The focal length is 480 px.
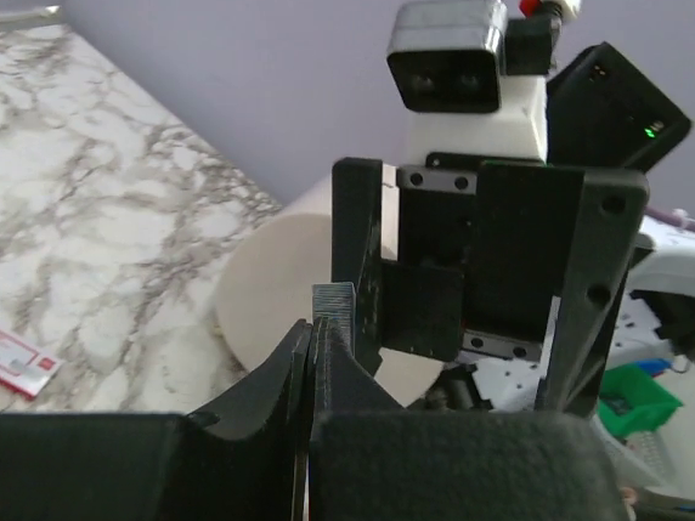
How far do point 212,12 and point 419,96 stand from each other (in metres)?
0.623

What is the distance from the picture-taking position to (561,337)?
170 millimetres

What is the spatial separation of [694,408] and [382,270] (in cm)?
230.1

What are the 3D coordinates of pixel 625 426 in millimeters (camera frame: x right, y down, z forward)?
(516, 309, 882)

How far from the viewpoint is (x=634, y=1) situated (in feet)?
1.894

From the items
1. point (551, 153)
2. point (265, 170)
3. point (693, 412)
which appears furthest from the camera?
point (693, 412)

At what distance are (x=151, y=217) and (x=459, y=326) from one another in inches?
18.84

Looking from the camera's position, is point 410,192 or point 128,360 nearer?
point 410,192

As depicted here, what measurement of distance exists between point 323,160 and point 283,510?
0.737 meters

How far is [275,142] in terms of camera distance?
0.774 m

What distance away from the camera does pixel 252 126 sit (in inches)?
30.33

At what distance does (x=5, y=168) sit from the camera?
49.6 cm

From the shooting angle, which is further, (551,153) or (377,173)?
(551,153)

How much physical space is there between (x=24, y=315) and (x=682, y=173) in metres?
0.806

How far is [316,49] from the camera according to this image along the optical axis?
0.689 metres

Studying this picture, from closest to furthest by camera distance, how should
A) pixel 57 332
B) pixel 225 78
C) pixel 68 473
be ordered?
pixel 68 473 < pixel 57 332 < pixel 225 78

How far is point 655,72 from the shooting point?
60.9cm

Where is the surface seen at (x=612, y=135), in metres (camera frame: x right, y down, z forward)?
(0.131, -0.062, 0.237)

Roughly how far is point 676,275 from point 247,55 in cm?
62.1

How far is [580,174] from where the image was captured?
177 mm

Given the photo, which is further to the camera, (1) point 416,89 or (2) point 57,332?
(2) point 57,332

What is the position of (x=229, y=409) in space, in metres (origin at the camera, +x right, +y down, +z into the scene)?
(-0.020, 0.025, 0.078)

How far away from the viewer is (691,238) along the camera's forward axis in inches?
14.52
